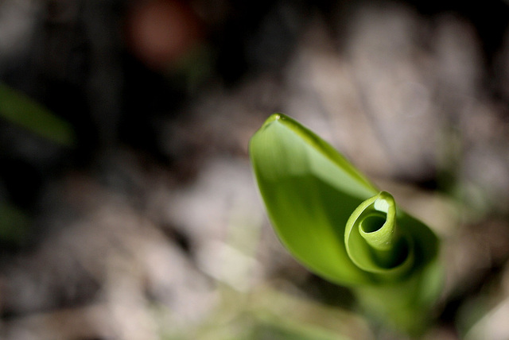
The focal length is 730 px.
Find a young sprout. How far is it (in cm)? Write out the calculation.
Pixel: (346, 225)
Endpoints: (255, 133), (429, 317)
Apparent span = √((429 − 255)² + (317 − 133)²) = 253 px
Physical span ≈ 4.5 cm
Depth = focal length × physical span ÷ apparent span = 730 × 4.5 ÷ 253 = 13.0 cm
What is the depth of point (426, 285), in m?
0.14
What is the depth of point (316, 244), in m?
0.13
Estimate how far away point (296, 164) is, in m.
0.13
